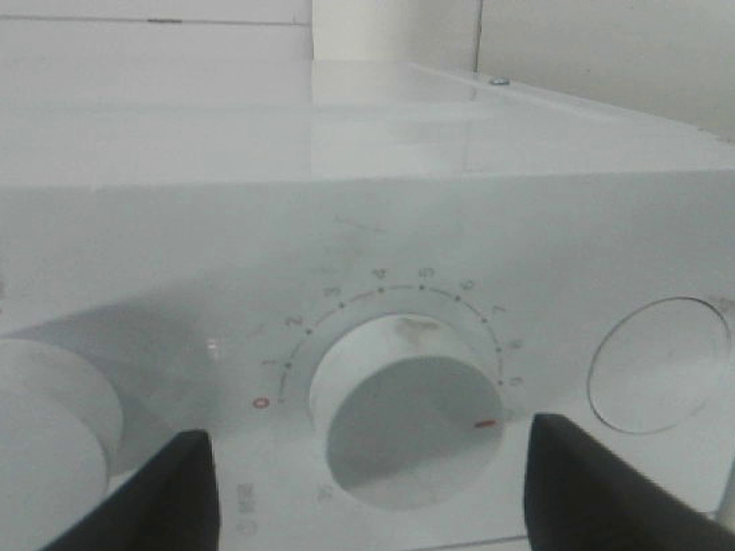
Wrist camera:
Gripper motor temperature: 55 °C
<question>does the round push button near <659, 365> fall within 40 mm of gripper tips
Answer yes or no.</question>
<answer>no</answer>
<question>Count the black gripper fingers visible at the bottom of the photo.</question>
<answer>There are two black gripper fingers.</answer>
<question>How close are the fingertips to the numbered dial near <401, 409>, distance-wise (mm)? Tell me briefly.</question>
<answer>Around 14 mm to the numbered dial near <401, 409>.</answer>
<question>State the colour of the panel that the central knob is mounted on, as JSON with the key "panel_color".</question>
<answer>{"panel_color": "white"}</answer>
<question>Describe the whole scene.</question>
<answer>A white panel fills most of the view, with a round white knob near the centre surrounded by a numbered scale. Part of another white knob shows at the left, and a circular outline sits on the panel at the right. Two dark gripper fingers reach in from the bottom.</answer>
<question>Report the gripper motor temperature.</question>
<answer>55 °C</answer>
